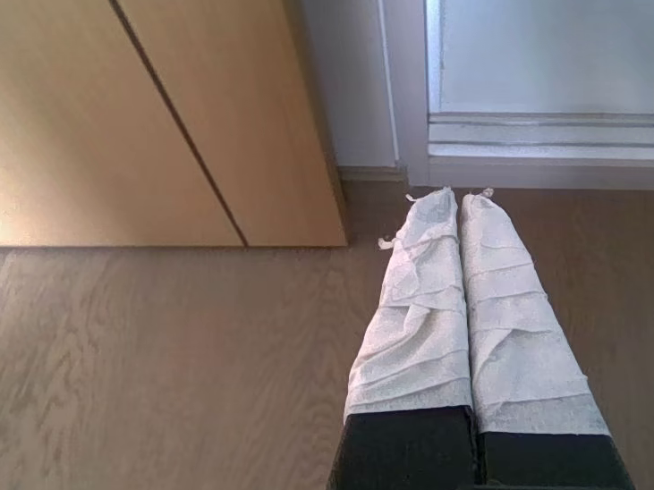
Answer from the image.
How far off is the wood floor at 91,373 from whoever took this picture, in millimetres? Tell me briefly. Answer: It's roughly 856 mm from the lens.
Is the spot at 193,391 nearer to the point the photo was taken from than the spot at 59,57? Answer: No
How far back from the lens is the spot at 437,75, in millimetres? Tell me briefly. Answer: The depth is 891 mm.
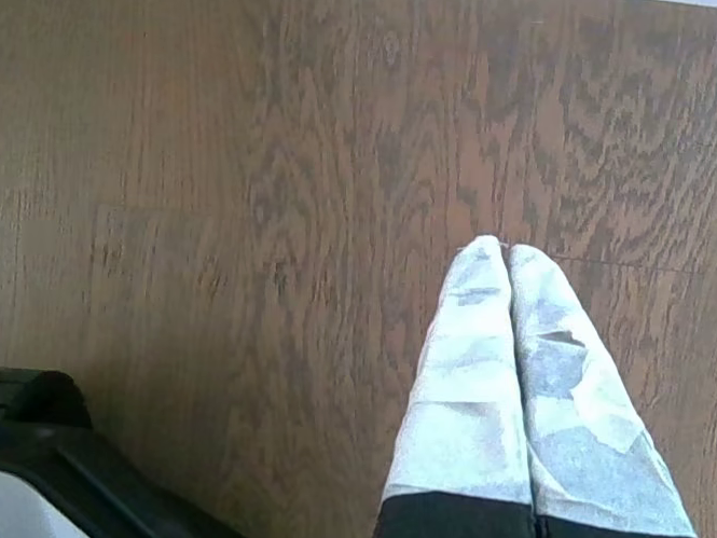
How far off is the spot at 239,456 from whoever took this picture, in millimetres? Tell me briefly. Answer: It's roughly 603 mm from the lens.
How far back from the lens is the spot at 667,118, in millimetres? Tell me briefly. Answer: The depth is 548 mm.
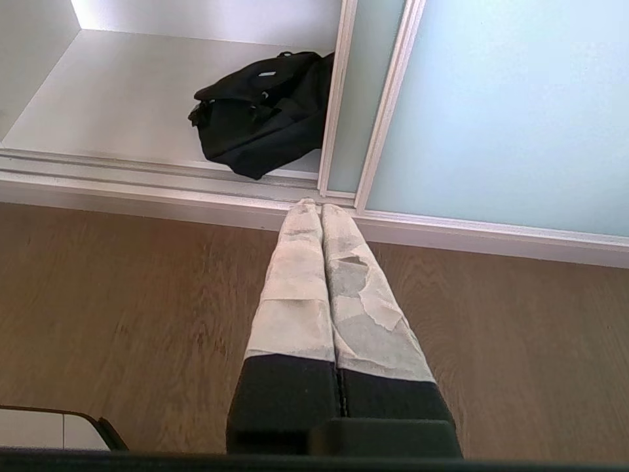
How far off is the bag at 263,111 from whoever took this picture, in millimetres? Tell me briefly. Answer: It's roughly 800 mm from the lens.
How far back from the lens is the spot at 521,233, in millimetres? Tell me briefly. Answer: The depth is 883 mm.
